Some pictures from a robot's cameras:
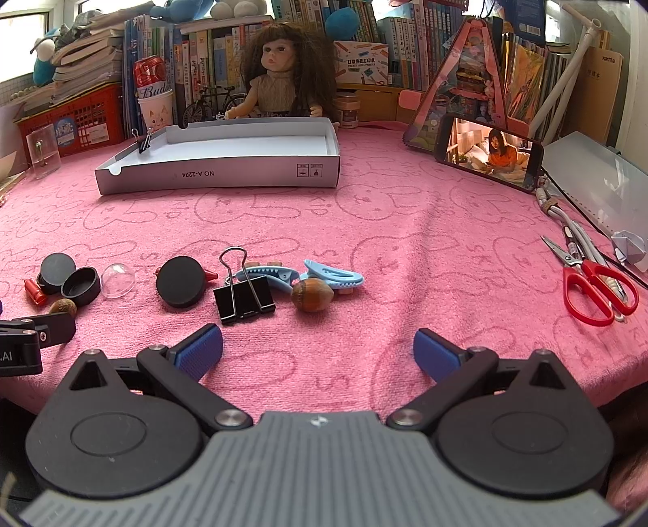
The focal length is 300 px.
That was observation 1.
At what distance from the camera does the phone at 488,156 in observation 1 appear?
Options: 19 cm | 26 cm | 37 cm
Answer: 37 cm
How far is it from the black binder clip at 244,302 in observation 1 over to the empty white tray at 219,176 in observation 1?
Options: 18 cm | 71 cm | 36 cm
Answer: 18 cm
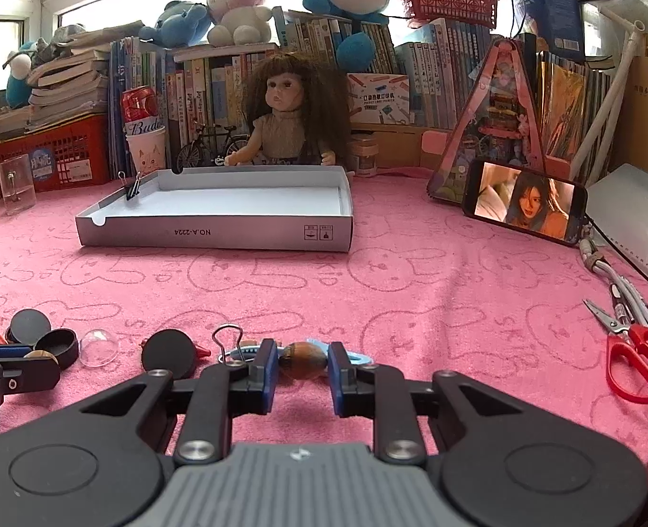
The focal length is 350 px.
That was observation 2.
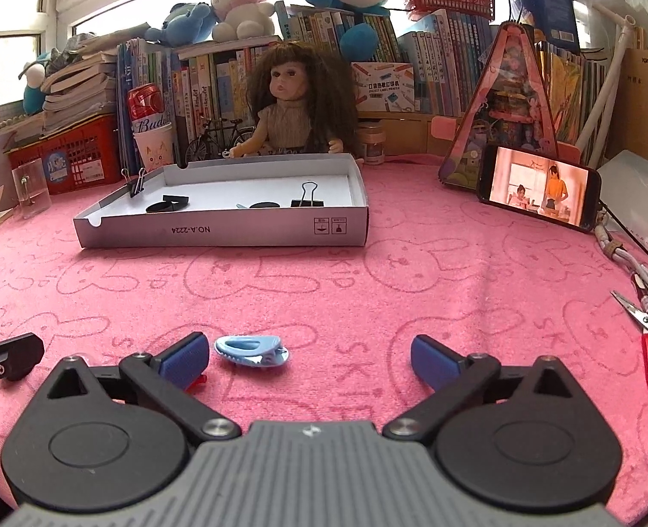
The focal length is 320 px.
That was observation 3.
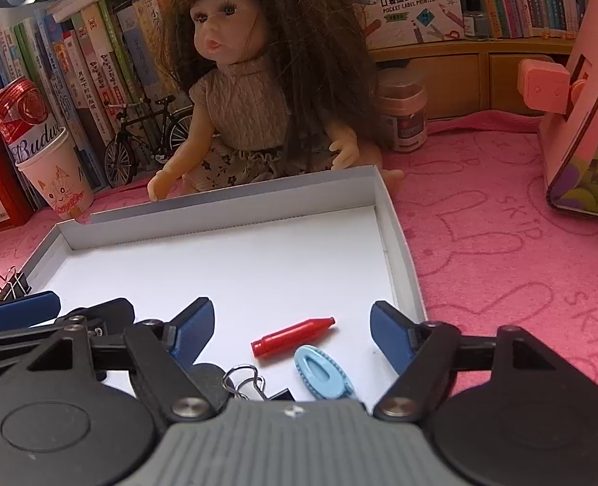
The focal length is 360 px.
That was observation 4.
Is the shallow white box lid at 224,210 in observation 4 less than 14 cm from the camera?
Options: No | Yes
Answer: No
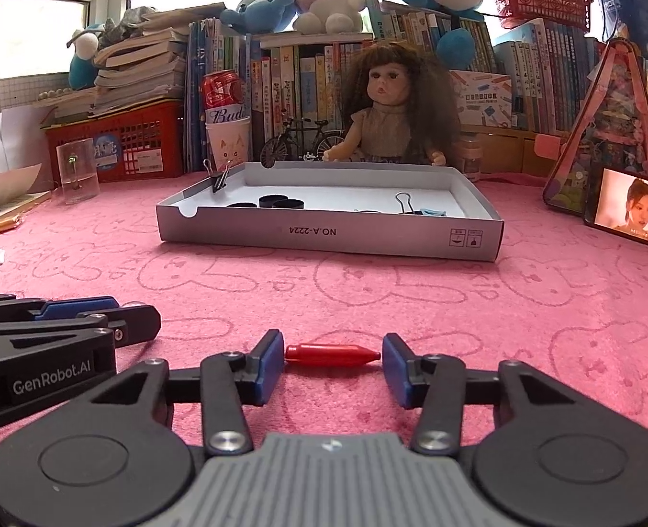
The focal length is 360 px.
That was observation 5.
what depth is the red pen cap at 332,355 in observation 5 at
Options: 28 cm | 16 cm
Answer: 16 cm
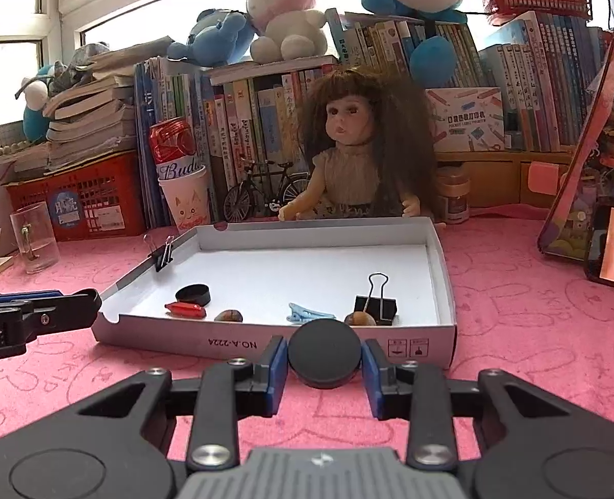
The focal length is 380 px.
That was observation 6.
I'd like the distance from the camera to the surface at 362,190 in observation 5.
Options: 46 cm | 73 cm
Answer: 46 cm
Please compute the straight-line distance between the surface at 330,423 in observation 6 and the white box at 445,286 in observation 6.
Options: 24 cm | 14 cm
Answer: 14 cm
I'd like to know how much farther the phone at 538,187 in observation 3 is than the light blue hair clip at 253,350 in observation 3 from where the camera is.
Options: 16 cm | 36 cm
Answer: 16 cm
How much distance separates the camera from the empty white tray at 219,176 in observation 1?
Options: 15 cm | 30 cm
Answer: 30 cm
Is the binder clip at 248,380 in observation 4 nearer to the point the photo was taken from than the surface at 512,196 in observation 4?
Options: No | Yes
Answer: Yes
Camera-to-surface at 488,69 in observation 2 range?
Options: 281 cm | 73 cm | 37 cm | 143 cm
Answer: 37 cm
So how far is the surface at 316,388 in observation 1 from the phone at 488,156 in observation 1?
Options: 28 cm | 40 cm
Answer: 40 cm
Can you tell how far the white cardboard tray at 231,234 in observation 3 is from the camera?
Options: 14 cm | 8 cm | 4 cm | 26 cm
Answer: 26 cm
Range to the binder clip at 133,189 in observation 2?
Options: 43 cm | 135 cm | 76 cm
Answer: 43 cm
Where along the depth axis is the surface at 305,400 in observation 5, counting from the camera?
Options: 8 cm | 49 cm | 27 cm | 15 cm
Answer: 15 cm
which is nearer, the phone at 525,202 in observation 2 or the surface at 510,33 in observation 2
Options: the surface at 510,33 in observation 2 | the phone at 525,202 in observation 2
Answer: the phone at 525,202 in observation 2
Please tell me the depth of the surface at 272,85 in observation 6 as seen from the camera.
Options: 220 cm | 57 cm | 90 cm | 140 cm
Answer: 57 cm
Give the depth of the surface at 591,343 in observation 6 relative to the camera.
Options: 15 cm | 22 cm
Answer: 22 cm
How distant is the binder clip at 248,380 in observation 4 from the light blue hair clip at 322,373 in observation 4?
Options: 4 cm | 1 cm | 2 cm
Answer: 4 cm
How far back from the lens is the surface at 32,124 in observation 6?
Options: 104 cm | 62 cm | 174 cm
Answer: 62 cm
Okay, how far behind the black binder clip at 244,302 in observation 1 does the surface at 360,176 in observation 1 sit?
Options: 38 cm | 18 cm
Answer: 18 cm
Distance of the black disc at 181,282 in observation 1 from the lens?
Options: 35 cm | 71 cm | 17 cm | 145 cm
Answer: 17 cm
